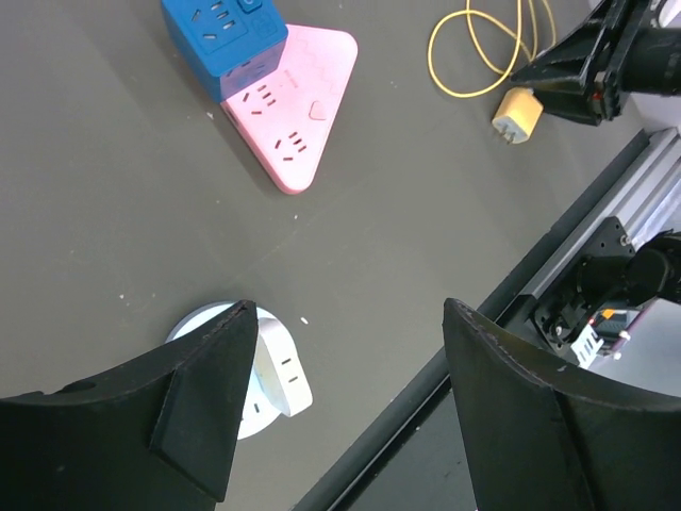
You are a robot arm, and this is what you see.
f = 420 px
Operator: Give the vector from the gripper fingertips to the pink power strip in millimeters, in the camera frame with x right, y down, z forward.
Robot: (-49, -129, 173)
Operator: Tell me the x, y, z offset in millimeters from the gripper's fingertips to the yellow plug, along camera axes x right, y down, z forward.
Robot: (182, -168, 295)
